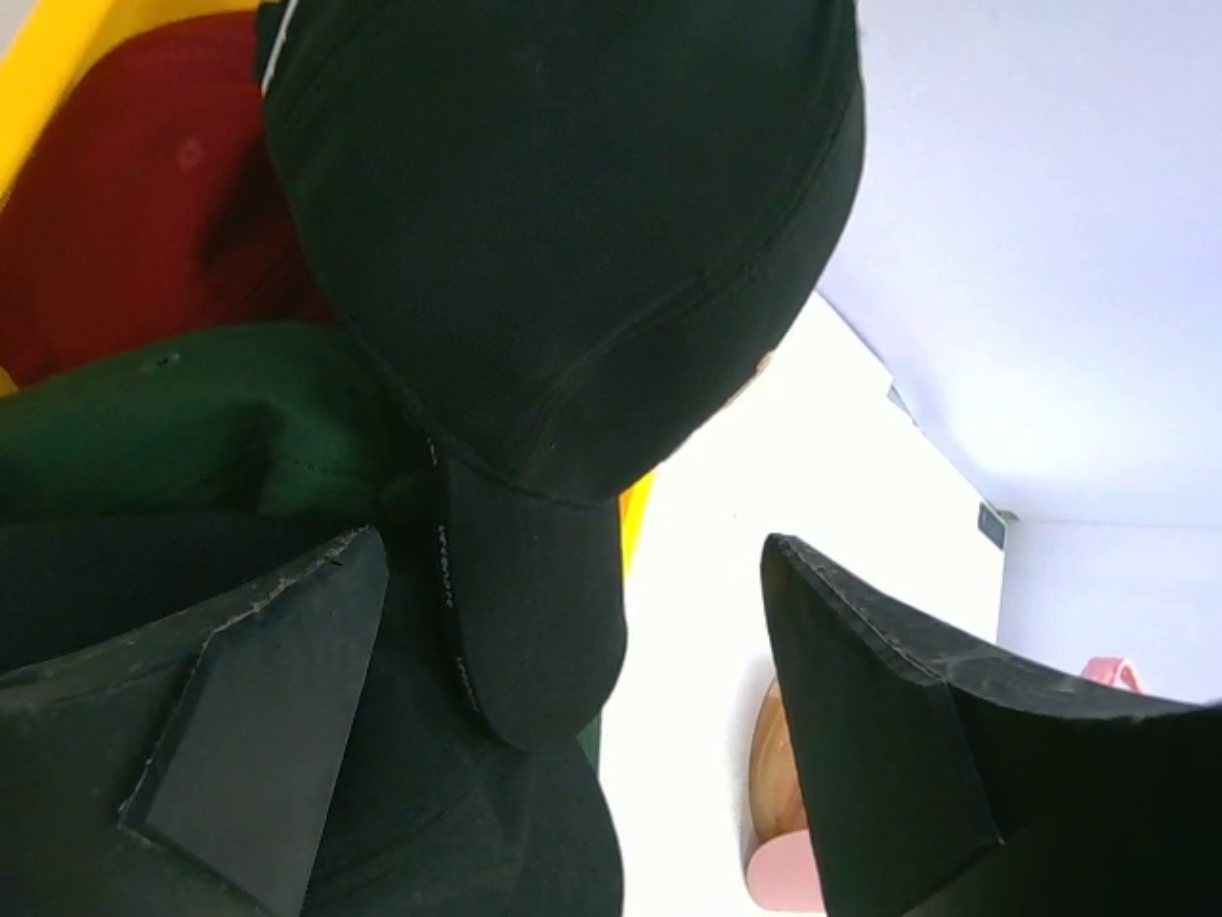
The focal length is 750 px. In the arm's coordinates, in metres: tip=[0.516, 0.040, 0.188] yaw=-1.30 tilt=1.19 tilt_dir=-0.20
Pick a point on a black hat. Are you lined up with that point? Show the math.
Black hat: pixel (569, 209)
Spot straight below the gripper: (497, 548)
Gap right in the image ≈ -0.015 m (as if seen from straight overhead; perspective puts the point's pixel right of the landing spot)
Gap up in the image ≈ 0.060 m
Image right, in the arm's axes = (cos(yaw), sin(yaw)) = (cos(-1.30), sin(-1.30)) = (0.267, -0.964)
Image up, in the arm's axes = (-sin(yaw), cos(yaw)) = (0.964, 0.267)
Move = gap right * image right + gap up * image up = -0.015 * (0.267, -0.964) + 0.060 * (0.964, 0.267) = (0.054, 0.030) m
Target = tip + move = (0.516, 0.040) + (0.054, 0.030) = (0.570, 0.070) m
Length of the move = sqrt(0.054^2 + 0.030^2) = 0.062 m
Lined up (within 0.02 m)? 0.062 >= 0.02, so no
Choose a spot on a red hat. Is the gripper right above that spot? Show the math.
Red hat: pixel (146, 224)
Spot straight below the gripper: (497, 548)
Gap right in the image ≈ -0.054 m
Gap up in the image ≈ 0.076 m
Image right, in the arm's axes = (cos(yaw), sin(yaw)) = (cos(-1.30), sin(-1.30)) = (0.267, -0.964)
Image up, in the arm's axes = (-sin(yaw), cos(yaw)) = (0.964, 0.267)
Move = gap right * image right + gap up * image up = -0.054 * (0.267, -0.964) + 0.076 * (0.964, 0.267) = (0.059, 0.072) m
Target = tip + move = (0.516, 0.040) + (0.059, 0.072) = (0.575, 0.112) m
Length of the move = sqrt(0.059^2 + 0.072^2) = 0.093 m
Lined up (within 0.02 m)? 0.093 >= 0.02, so no
